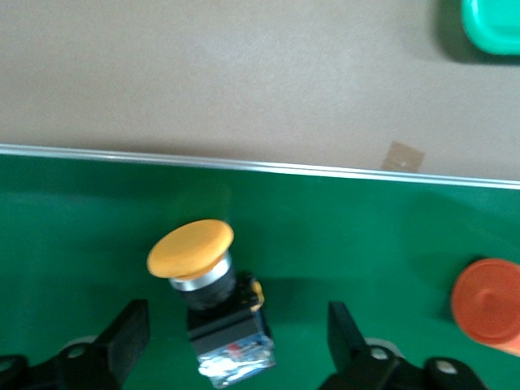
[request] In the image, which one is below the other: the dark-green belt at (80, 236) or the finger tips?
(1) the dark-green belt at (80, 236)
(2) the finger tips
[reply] (2) the finger tips
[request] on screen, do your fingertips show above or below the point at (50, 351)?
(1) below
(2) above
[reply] (2) above
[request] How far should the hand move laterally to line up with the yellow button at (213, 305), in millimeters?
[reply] 14 millimeters left
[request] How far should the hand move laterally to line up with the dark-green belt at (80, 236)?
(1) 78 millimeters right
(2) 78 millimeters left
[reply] (2) 78 millimeters left
